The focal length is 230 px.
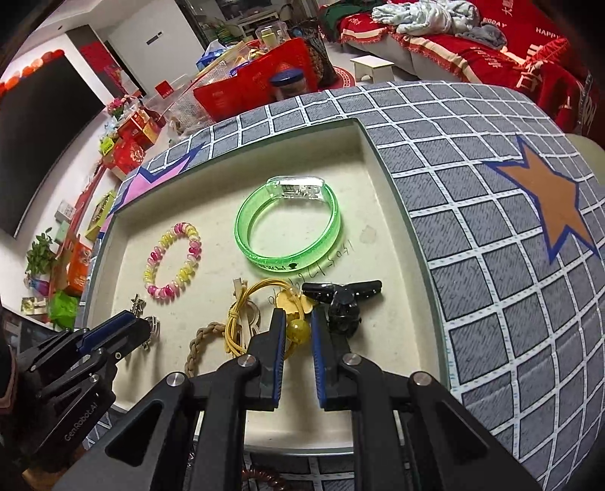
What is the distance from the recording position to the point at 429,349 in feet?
0.31

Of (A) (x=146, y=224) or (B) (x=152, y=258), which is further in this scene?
(A) (x=146, y=224)

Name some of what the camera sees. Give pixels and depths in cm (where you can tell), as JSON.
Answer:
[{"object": "yellow bead", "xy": [298, 329], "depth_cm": 11.8}, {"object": "yellow cord", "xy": [232, 314]}]

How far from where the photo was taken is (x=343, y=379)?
7.2cm

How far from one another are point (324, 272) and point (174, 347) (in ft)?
0.41

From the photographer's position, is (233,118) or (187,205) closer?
(187,205)

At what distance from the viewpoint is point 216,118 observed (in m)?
0.56

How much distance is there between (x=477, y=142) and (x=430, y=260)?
15.0 centimetres

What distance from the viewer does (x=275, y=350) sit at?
0.09 metres

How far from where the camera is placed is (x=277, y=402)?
0.212 feet

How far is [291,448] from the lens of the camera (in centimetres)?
7.9

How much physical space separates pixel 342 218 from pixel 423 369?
11.1cm

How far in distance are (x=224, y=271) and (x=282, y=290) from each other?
0.05 m

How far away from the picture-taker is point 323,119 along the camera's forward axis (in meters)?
0.23

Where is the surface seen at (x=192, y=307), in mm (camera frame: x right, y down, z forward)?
(-78, 37, 160)

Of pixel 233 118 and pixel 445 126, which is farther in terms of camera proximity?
pixel 233 118

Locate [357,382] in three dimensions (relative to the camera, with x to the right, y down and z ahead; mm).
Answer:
(20, 42, 68)

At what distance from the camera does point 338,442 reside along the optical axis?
3.78 inches
